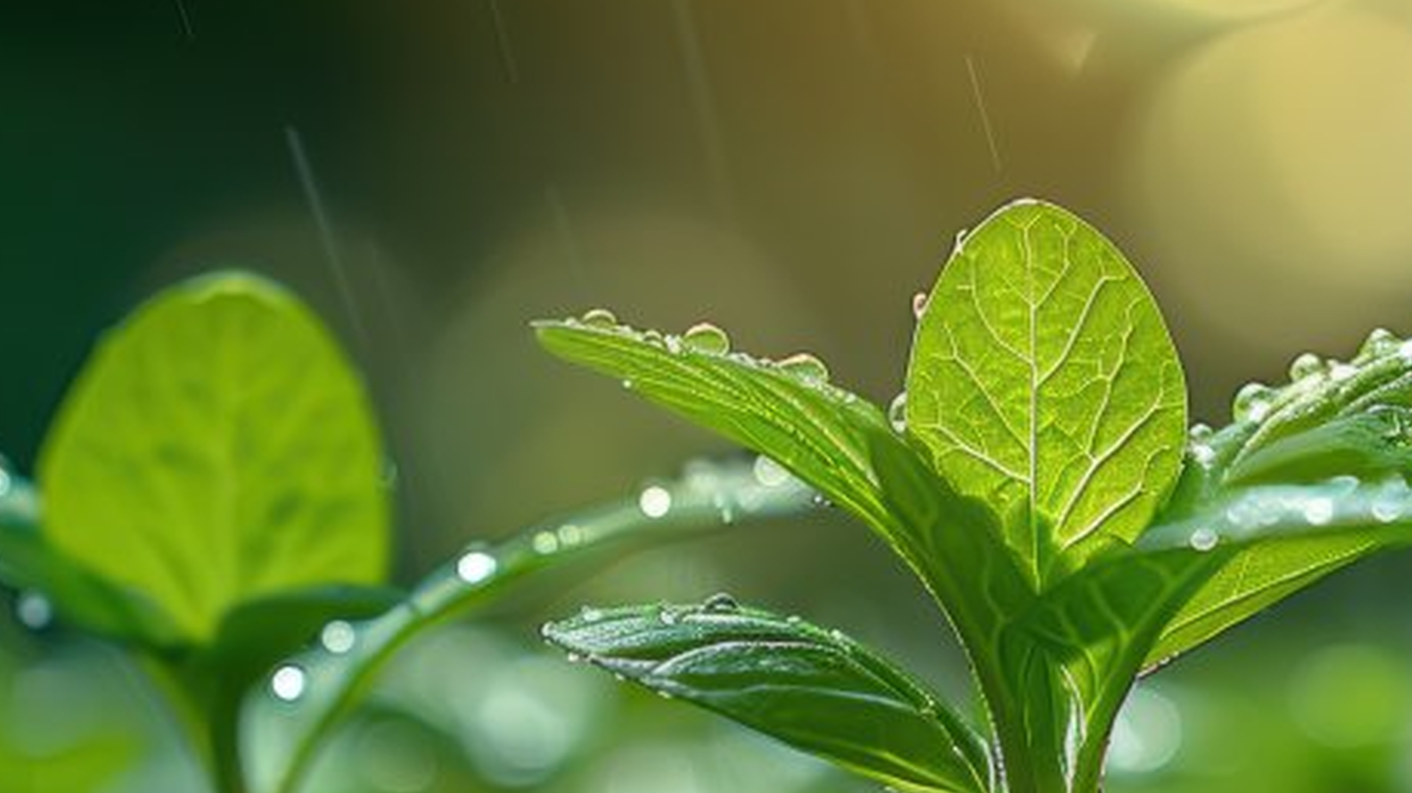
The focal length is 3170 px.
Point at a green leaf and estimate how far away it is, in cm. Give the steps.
Position in the image: (487, 585)
Edge pixels: (253, 733), (789, 481)
Size in pixels = √((789 - 253)² + (733 - 481)²) = 592 px
Actual size ≈ 3.3 cm
Depth = focal length × actual size / size in pixels = 3170 × 3.3 / 592 = 17.7 cm
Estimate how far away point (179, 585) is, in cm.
18.0
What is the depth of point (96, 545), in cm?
17.6
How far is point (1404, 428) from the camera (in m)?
0.150
